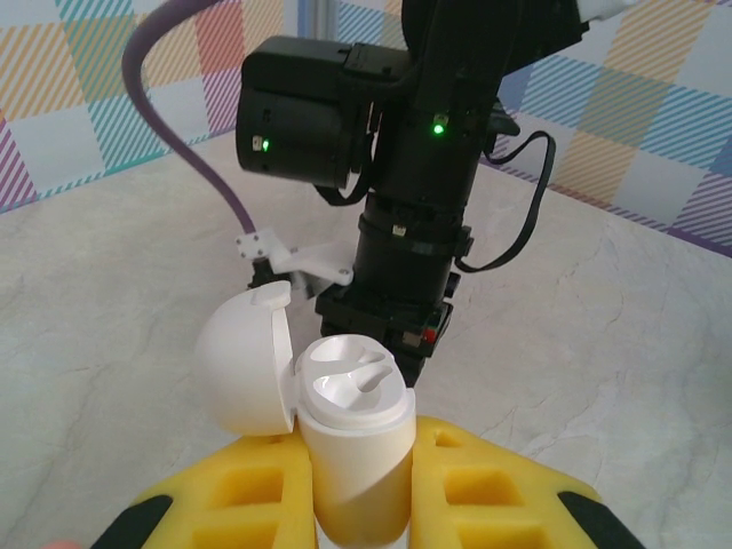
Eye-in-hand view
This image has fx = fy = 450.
**Roughly how far is the white charging case at (350, 404) from pixel (591, 95) in the actual scene, in inches? Return JSON.**
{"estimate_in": 27.2}

**Tell me how far into the scene the white charging case at (350, 404) sits, measured from the camera. (Unit: inches) Return JSON.**
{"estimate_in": 3.0}

**what is distance of pixel (127, 270) to the camera
(Unit: inches) Return JSON.**
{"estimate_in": 17.2}

**Which sits closer to the camera, pixel (496, 460) or pixel (591, 95), in this frame? Return JSON.**
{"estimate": "pixel (496, 460)"}

**Length of the straight line joining pixel (405, 419) and pixel (104, 25), in inches? Return JSON.**
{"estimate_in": 24.7}

**Is it the case that pixel (713, 452) is closer to the camera than pixel (104, 25)? Return JSON.**
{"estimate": true}

**What is the depth value of pixel (229, 246), in inches? Return JSON.**
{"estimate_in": 18.9}

**Quick one: depth of pixel (405, 419), in inches? Return JSON.**
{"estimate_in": 2.8}

